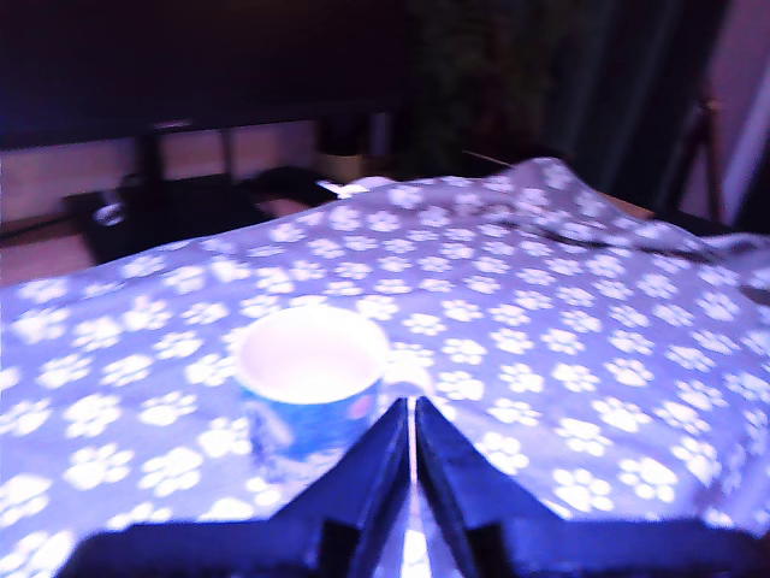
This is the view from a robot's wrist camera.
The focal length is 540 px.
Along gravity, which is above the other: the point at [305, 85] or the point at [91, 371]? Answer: The point at [305, 85].
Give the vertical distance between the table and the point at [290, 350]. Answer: Roughly 2.1 in.
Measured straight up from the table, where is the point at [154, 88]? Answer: Roughly 5.5 in.
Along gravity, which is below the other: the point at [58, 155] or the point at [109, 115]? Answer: The point at [58, 155].
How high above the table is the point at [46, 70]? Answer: Roughly 6.2 in.
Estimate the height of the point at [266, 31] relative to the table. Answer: Roughly 7.3 in.
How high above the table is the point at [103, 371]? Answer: Roughly 0.0 in.
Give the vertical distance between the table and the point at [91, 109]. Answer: Roughly 4.9 in.
